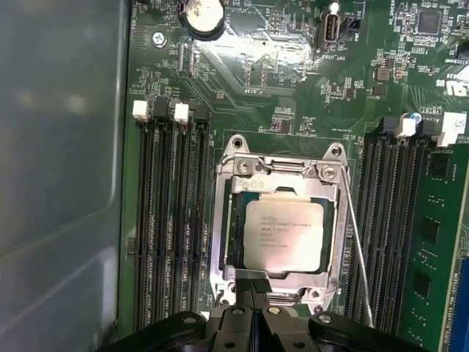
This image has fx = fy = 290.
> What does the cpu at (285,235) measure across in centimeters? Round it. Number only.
4
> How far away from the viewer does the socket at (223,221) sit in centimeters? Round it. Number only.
17
